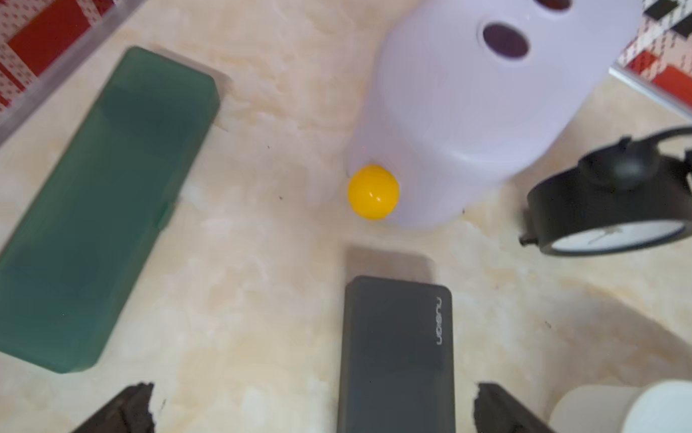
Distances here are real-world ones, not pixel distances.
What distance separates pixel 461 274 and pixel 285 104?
0.19 meters

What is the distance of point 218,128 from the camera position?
9.91 inches

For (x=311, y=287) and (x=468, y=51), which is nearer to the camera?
(x=468, y=51)

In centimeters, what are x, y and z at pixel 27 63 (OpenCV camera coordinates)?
(-26.9, -12.1, 25.7)

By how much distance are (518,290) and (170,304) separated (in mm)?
255

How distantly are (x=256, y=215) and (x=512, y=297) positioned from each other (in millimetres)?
202

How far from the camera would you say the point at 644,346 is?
29.2 centimetres

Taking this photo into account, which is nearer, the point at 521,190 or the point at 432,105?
the point at 432,105

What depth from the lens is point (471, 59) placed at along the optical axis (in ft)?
0.59

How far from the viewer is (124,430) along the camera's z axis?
8.1 cm

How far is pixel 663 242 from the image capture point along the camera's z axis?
0.26 m

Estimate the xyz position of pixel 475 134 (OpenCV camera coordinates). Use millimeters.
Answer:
(61, -37, 171)

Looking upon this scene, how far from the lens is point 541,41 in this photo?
19.4 cm

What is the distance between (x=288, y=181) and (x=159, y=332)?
0.13 metres

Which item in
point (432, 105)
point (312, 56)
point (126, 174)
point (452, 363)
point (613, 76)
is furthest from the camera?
point (613, 76)

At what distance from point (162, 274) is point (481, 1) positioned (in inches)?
9.74

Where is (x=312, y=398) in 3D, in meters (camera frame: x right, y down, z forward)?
(-0.023, 0.110, 0.221)

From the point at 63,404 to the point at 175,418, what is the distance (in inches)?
2.56

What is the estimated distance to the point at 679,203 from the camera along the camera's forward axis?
22.3 centimetres

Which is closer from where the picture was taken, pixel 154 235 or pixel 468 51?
pixel 468 51

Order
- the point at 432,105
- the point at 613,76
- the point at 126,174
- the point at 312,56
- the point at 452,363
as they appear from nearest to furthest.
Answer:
1. the point at 432,105
2. the point at 126,174
3. the point at 452,363
4. the point at 312,56
5. the point at 613,76

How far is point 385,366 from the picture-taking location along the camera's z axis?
213 mm

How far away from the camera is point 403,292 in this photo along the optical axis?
227mm
